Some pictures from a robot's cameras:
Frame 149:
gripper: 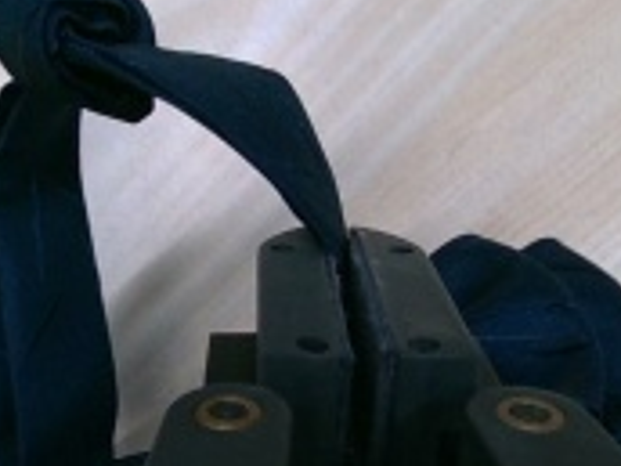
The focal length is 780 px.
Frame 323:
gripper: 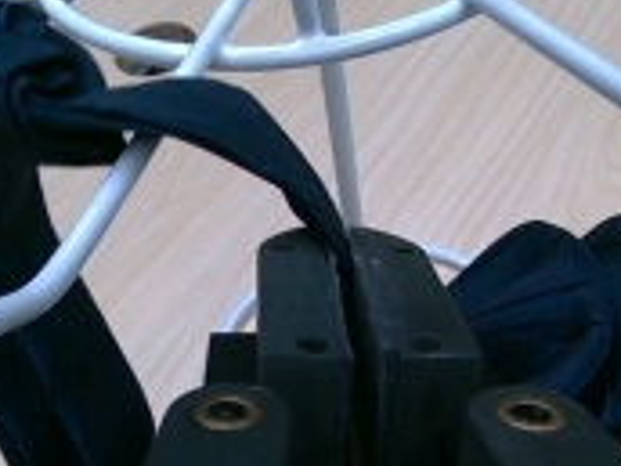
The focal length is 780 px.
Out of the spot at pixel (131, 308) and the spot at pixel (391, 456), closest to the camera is the spot at pixel (391, 456).
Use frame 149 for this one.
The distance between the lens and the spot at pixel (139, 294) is 167mm.
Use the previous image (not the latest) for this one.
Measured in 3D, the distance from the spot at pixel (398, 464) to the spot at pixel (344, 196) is 93mm.
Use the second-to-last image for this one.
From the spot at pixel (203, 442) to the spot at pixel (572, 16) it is 145mm.
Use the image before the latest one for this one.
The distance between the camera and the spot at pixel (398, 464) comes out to 84mm.
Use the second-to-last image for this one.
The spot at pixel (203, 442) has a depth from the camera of 71mm.
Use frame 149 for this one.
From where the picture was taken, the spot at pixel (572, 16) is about 180mm away.
